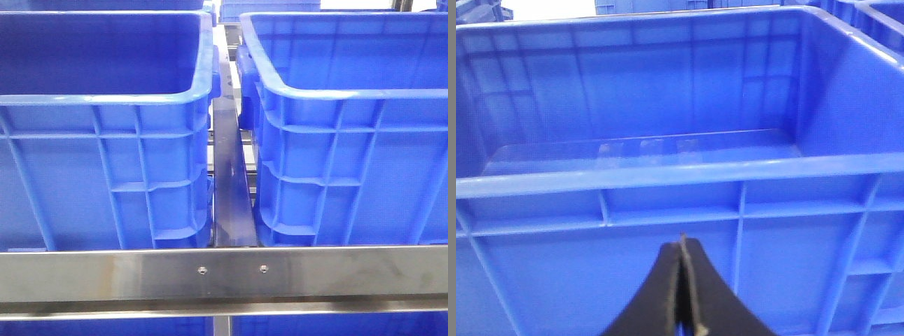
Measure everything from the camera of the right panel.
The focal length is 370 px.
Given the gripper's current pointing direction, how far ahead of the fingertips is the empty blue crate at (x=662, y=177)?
2.1 inches
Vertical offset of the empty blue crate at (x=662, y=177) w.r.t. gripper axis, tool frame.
up: 0.4 inches
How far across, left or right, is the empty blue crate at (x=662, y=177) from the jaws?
left: 0.3 inches
